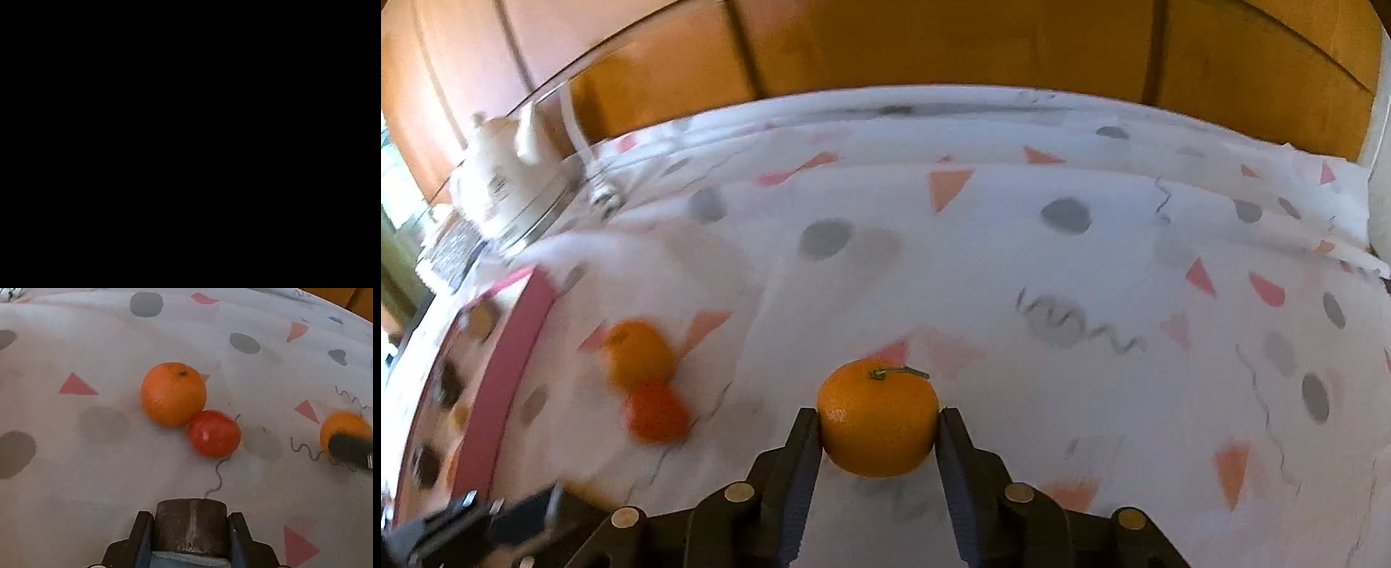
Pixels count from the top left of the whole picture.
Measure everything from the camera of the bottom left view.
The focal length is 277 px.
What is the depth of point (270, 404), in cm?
20.9
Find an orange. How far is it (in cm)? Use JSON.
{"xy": [173, 393], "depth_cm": 14.9}
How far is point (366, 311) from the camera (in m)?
0.396
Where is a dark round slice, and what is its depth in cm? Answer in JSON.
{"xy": [190, 526], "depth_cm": 10.2}
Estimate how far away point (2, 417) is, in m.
0.138
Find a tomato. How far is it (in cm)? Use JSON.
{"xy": [215, 433], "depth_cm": 14.9}
